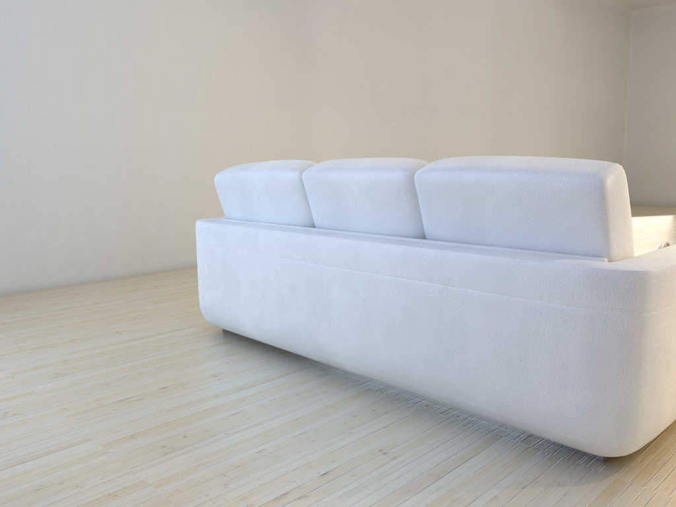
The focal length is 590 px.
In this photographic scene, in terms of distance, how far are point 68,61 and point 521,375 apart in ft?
12.3

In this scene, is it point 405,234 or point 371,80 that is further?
point 371,80

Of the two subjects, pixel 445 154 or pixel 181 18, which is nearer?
pixel 181 18

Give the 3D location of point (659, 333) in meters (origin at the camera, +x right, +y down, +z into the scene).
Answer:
(0.83, 0.21, 1.51)

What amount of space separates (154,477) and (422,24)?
6.17 m

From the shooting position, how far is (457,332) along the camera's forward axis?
1815 mm

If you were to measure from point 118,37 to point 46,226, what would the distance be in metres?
1.47

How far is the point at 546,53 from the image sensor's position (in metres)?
8.74

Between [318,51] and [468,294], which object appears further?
[318,51]

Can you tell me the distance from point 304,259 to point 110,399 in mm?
878

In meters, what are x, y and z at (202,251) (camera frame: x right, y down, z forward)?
(-0.65, -0.01, 2.83)

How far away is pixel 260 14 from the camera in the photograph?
16.8ft

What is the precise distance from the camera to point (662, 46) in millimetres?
10563

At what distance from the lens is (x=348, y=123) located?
19.7ft

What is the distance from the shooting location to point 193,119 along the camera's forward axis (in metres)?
4.76

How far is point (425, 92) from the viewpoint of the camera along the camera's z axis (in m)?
6.82

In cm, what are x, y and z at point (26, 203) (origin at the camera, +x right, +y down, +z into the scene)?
(-210, -34, 395)

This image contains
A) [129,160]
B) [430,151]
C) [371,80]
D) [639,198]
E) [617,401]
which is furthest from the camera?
[639,198]

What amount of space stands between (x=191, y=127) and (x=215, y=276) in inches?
92.9

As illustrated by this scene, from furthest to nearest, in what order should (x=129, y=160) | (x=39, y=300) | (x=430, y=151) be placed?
(x=430, y=151) → (x=129, y=160) → (x=39, y=300)

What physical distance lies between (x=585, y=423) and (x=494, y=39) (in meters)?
7.13

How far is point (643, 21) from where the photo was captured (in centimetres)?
1073

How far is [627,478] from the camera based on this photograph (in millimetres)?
1563
